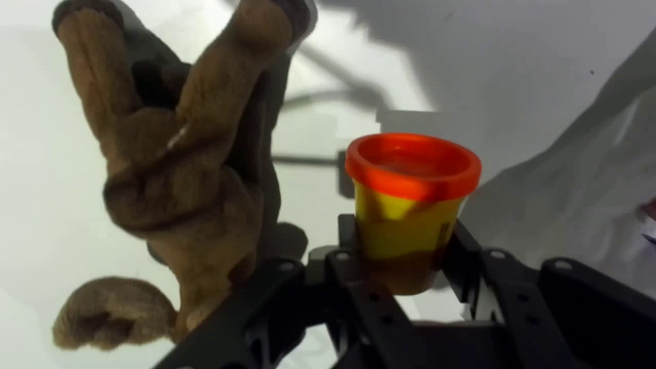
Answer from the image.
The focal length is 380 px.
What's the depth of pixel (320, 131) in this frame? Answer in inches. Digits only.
8.8

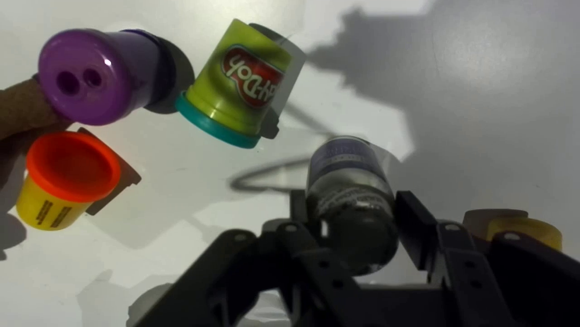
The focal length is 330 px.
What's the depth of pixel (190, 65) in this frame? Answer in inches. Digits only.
8.3

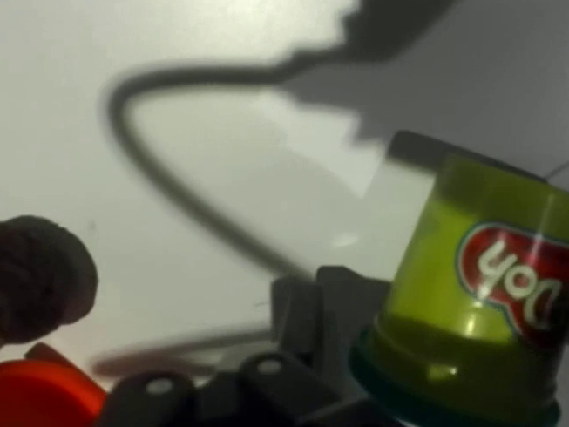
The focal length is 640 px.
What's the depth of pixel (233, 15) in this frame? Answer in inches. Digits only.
6.5

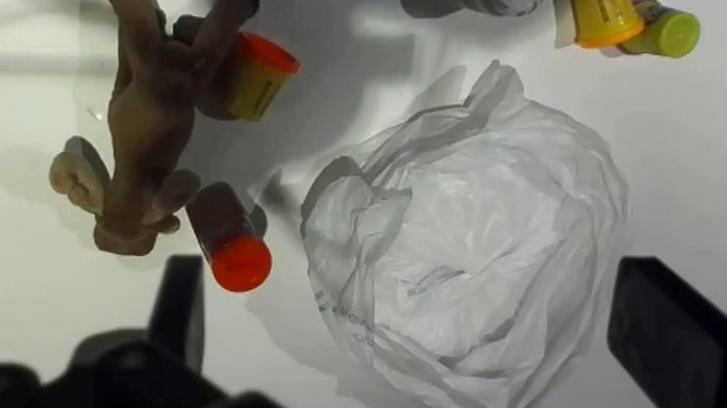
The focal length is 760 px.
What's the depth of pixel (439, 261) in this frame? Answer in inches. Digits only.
26.5

